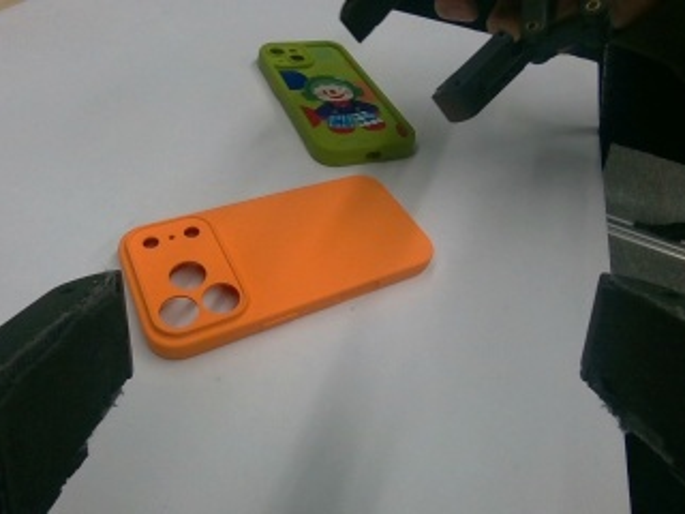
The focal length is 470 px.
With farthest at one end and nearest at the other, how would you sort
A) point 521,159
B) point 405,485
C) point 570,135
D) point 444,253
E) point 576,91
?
point 576,91 > point 570,135 > point 521,159 > point 444,253 > point 405,485

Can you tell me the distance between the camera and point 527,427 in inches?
8.13

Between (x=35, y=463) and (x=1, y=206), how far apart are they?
23.3 cm

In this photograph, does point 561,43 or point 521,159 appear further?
point 521,159

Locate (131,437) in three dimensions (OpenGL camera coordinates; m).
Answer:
(-0.081, -0.069, -0.172)

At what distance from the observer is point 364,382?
20.6cm

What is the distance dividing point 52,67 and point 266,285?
0.261 meters

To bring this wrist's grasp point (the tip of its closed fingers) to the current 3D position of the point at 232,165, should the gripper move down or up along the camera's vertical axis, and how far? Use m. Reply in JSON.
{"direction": "up", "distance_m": 0.065}

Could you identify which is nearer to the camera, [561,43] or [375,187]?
[561,43]

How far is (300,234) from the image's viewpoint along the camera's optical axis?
0.244m

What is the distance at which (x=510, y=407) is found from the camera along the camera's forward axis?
0.211m

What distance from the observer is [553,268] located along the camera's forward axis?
0.278 m

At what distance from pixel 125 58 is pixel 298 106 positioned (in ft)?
0.487

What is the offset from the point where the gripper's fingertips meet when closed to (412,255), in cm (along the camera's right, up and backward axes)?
(3.3, 0.8, -13.4)

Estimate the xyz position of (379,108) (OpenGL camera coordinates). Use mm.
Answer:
(27, 109, -343)

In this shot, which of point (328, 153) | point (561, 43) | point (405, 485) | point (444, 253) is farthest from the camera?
point (328, 153)

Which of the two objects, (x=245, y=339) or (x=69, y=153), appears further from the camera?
(x=69, y=153)

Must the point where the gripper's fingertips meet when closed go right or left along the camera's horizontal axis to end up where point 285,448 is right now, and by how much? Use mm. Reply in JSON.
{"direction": "left", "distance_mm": 25}

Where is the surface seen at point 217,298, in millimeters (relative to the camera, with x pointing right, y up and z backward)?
(-57, -19, -209)

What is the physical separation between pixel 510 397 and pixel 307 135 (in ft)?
0.649

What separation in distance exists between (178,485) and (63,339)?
0.126 m

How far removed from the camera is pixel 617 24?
0.952 ft

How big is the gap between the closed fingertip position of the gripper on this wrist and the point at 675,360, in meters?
0.063

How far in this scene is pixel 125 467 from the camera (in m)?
0.165

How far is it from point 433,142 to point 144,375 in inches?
9.88

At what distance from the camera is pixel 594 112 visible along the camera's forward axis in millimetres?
415

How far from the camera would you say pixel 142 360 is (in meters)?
0.193
